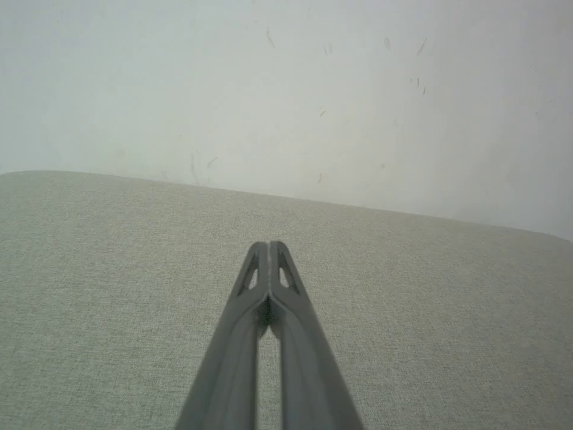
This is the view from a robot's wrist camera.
From the viewpoint of this photo, the spot at pixel <143, 359> is 20.1 centimeters away.
Seen from the camera, the spot at pixel <459, 92> lies at a depth of 55.0 centimeters.
Of the spot at pixel <308, 255> and the spot at pixel <376, 408>, the one in front from the camera's view is the spot at pixel <376, 408>.
